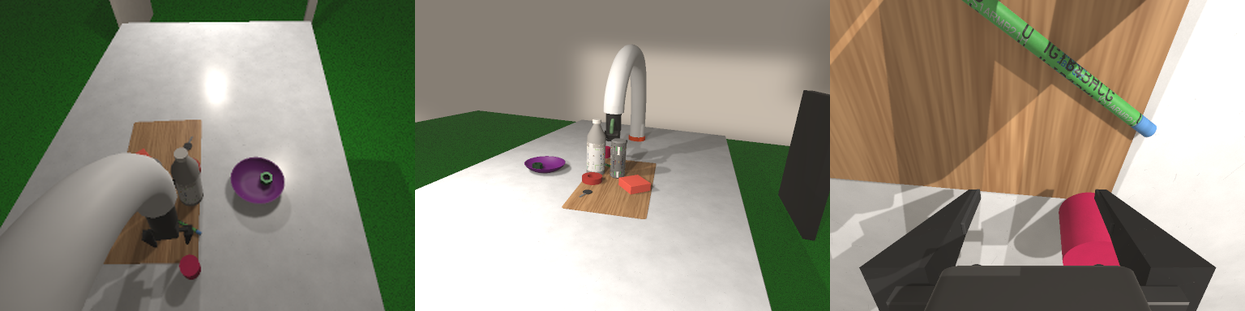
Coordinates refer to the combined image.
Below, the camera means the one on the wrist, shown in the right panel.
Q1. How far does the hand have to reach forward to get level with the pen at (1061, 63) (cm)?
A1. 1.0 centimetres

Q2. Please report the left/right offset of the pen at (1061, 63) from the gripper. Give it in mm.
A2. 12 millimetres right

